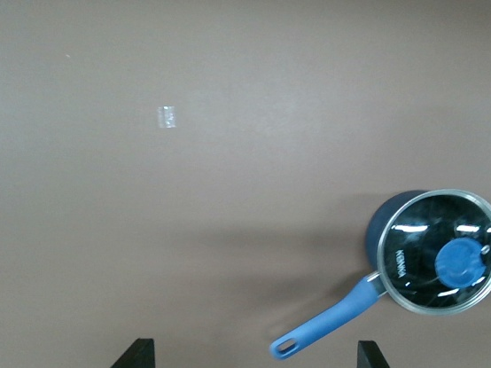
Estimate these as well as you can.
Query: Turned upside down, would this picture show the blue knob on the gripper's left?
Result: Yes
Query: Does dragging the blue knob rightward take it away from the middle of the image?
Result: Yes
